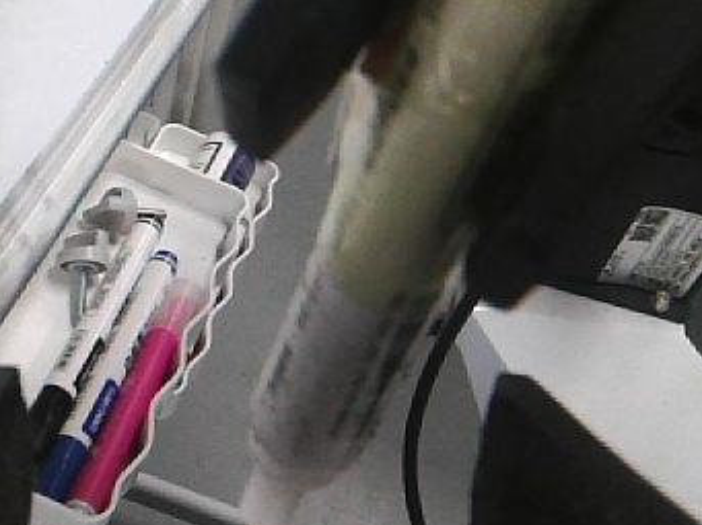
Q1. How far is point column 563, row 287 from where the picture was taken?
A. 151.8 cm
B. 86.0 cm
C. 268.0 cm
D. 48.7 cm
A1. D. 48.7 cm

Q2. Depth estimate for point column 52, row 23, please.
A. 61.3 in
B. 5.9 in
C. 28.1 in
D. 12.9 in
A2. D. 12.9 in

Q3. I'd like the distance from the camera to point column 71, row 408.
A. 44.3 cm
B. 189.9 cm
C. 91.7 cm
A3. A. 44.3 cm

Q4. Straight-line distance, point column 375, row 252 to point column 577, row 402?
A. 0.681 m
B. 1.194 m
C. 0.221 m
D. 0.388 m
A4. D. 0.388 m

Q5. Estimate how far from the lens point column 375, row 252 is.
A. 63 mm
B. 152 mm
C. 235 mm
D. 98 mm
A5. D. 98 mm

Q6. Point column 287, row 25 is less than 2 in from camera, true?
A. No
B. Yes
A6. A. No

